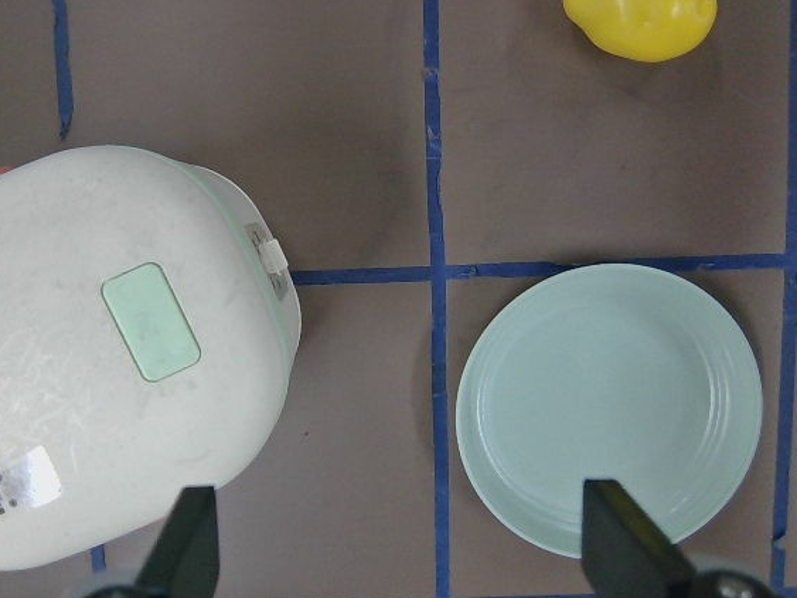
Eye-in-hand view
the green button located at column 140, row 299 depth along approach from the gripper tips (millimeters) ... 106
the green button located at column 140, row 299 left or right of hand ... left
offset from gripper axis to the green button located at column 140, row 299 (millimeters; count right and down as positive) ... [-95, -35]
